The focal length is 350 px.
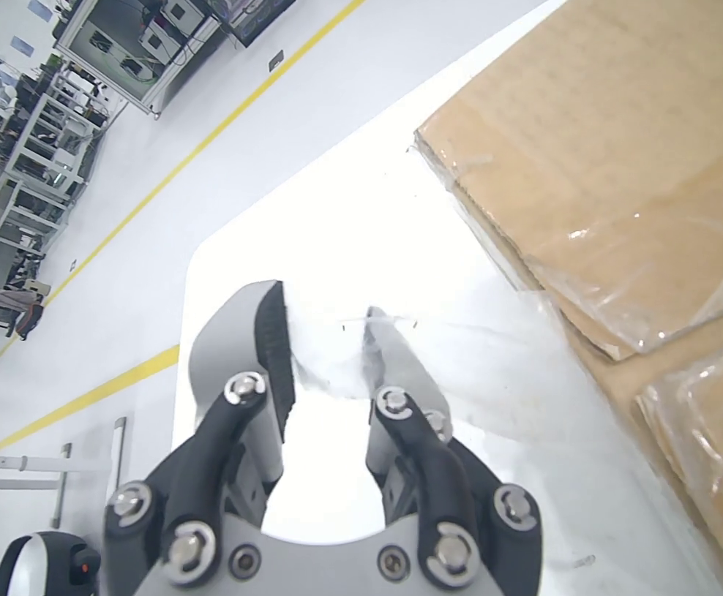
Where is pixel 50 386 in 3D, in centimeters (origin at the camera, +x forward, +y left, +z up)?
(220.9, 225.6, -63.7)

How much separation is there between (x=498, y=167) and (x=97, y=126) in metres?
5.225

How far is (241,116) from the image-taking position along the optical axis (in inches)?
77.40

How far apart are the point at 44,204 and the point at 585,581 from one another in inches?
197.89

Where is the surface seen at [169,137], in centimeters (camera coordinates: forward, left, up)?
(250.9, 144.2, 121.6)

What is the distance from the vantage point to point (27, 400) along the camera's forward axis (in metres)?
2.376

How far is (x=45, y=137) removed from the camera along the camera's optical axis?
3.425 metres

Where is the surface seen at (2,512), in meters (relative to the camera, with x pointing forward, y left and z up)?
(1.987, 2.541, -1.523)

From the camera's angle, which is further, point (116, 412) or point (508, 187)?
point (116, 412)

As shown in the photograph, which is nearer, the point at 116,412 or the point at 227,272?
the point at 227,272

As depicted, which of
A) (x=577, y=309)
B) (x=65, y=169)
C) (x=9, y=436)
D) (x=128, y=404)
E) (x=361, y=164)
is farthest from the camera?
(x=65, y=169)

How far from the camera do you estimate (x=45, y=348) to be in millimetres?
2523

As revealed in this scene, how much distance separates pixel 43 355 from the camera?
8.154 ft

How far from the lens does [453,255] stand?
1.018 ft

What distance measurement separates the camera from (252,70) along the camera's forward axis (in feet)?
6.894

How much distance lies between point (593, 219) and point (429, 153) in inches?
2.77

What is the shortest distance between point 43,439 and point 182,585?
298.2 centimetres

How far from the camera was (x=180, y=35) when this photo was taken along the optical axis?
2.413 meters

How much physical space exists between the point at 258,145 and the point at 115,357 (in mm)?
1416

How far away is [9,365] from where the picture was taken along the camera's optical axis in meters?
2.962

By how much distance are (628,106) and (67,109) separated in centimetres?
522.2

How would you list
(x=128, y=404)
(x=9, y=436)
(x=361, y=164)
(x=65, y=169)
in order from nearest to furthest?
(x=361, y=164), (x=128, y=404), (x=9, y=436), (x=65, y=169)

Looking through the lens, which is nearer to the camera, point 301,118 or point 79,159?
point 301,118
